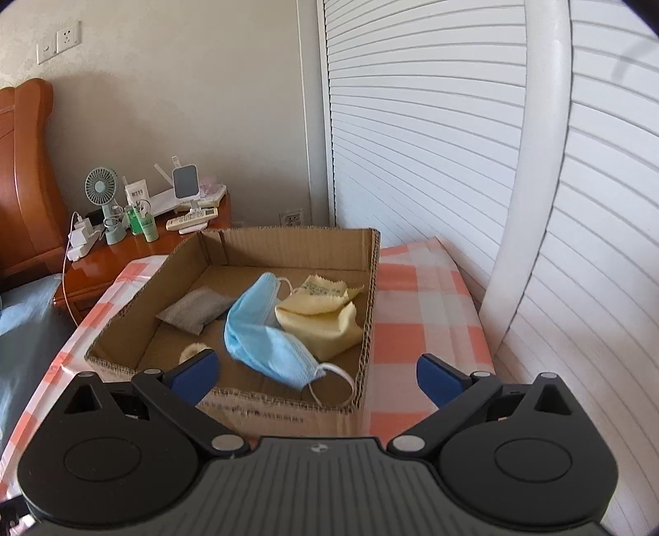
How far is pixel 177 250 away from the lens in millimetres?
370

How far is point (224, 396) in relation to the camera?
0.190 metres

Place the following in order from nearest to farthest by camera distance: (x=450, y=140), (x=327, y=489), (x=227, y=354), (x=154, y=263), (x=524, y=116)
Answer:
(x=327, y=489) < (x=524, y=116) < (x=227, y=354) < (x=450, y=140) < (x=154, y=263)

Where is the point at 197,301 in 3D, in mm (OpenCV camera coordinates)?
(-143, 22, 340)

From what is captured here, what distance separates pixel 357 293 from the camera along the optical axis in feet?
1.184

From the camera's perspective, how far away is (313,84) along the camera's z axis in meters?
0.798

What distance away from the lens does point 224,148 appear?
33.88 inches

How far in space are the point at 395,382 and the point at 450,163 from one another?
315 mm

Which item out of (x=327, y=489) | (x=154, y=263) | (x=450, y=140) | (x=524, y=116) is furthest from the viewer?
(x=154, y=263)

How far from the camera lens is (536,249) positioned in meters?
0.243

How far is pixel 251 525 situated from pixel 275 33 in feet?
3.344

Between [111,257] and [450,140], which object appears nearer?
[450,140]

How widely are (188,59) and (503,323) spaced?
985 mm

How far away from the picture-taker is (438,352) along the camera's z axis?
0.300m

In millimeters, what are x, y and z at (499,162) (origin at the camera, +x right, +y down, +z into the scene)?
(214, -143, 301)

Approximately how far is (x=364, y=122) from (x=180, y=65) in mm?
577

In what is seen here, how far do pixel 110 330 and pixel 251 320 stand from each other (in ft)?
0.496

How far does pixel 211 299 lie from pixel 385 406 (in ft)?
0.742

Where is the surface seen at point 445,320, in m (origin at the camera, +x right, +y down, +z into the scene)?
(0.145, 0.045, 0.335)

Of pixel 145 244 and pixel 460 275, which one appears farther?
pixel 145 244

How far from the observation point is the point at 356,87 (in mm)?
611

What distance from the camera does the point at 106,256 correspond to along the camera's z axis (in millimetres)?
653

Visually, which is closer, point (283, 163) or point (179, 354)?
point (179, 354)
